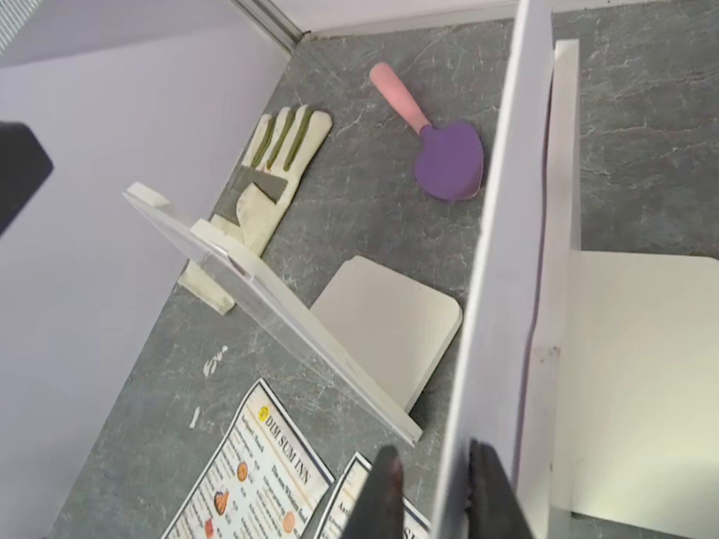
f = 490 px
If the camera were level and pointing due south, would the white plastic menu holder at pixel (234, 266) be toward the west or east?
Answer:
east
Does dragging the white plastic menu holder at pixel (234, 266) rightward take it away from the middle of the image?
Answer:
no
